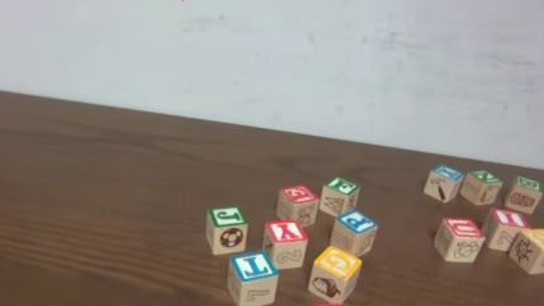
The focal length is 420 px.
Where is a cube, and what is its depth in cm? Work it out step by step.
Pixel: (336, 270)
Edge pixels: (322, 298), (345, 252)
Size in pixels = sqrt((345 - 322)**2 + (298 - 252)**2) = 51 px
Actual size ~ 4.1 cm
Distance = focal length * actual size / size in pixels = 420 * 4.1 / 51 = 33.8 cm
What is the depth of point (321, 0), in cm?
52.1
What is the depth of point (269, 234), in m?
0.355
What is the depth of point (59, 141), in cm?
52.4
